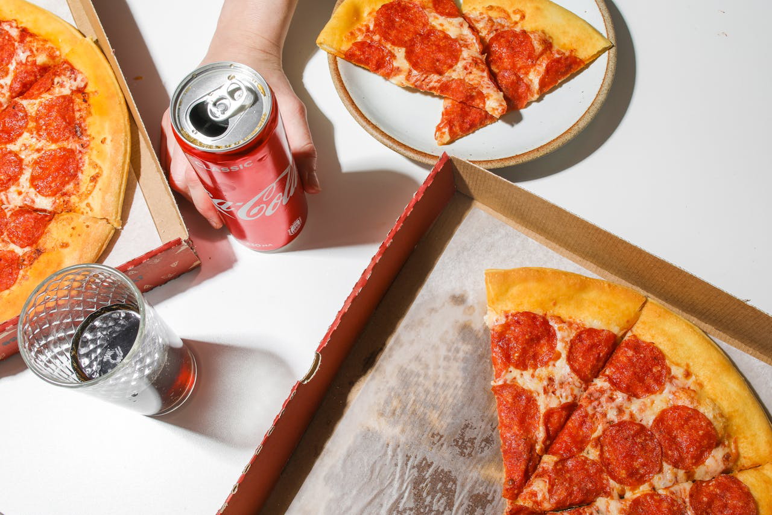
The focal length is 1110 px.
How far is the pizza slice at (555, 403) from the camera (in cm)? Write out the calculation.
Opposite edges: (513, 268), (513, 501)
Actual size ≈ 15.8 cm
Apparent size = 501 − 268 = 233 px
Depth = focal length × actual size ÷ apparent size = 1110 × 15.8 ÷ 233 = 75.3 cm
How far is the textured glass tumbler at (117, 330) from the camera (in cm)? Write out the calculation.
Opposite edges: (20, 314), (196, 374)
Actual size ≈ 11.7 cm
Apparent size = √((196 − 20)² + (374 − 314)²) = 186 px
Depth = focal length × actual size ÷ apparent size = 1110 × 11.7 ÷ 186 = 69.8 cm
